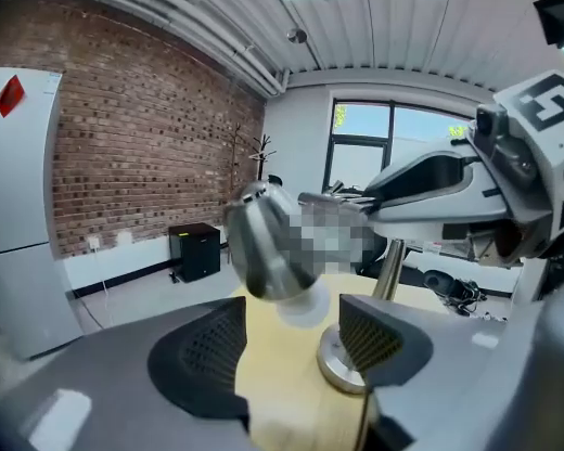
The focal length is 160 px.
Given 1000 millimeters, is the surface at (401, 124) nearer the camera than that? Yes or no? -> no
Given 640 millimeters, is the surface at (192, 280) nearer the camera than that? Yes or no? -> no
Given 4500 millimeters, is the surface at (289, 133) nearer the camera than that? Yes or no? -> yes
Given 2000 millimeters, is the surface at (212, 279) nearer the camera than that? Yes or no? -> yes
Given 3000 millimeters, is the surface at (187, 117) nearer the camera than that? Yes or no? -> yes
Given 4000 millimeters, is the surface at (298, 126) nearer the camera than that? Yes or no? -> yes
